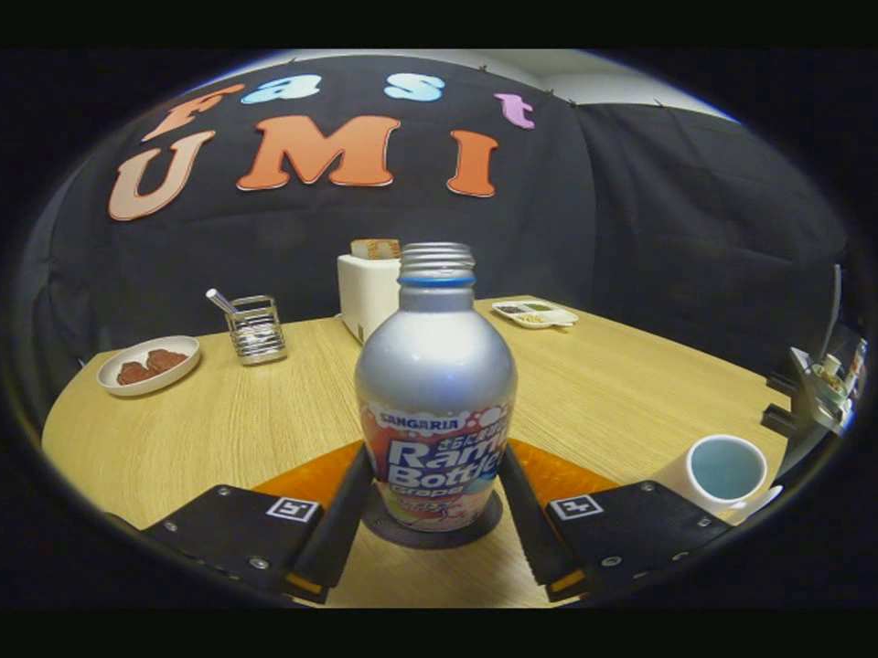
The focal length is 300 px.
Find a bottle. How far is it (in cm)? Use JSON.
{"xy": [437, 366], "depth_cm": 9.0}
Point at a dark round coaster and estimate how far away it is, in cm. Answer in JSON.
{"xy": [380, 522], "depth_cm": 13.5}
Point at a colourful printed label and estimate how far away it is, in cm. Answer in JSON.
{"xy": [437, 453], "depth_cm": 9.6}
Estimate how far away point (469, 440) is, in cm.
9.6
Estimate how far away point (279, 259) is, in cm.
48.3
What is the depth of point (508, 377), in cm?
9.9
